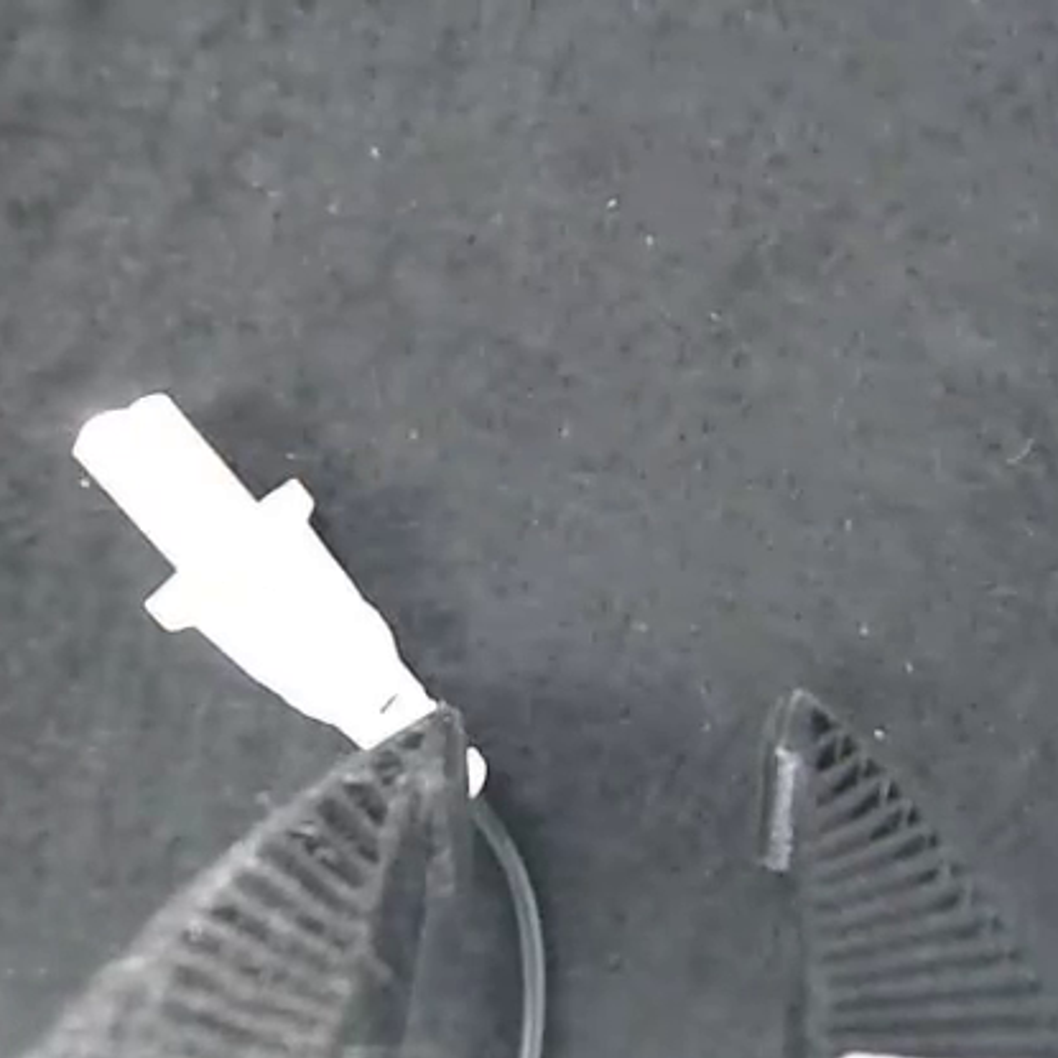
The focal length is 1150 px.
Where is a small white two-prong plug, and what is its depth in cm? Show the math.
Location: (261, 600)
Opposite edges: (136, 400), (334, 727)
Span in the image = sqrt((334 - 136)^2 + (727 - 400)^2) = 382 px
True span ≈ 4.1 cm
Depth = focal length * true span / span in the image = 1150 * 4.1 / 382 = 12.3 cm
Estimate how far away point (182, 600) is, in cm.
12.4
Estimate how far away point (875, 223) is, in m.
0.133
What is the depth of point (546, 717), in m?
0.131
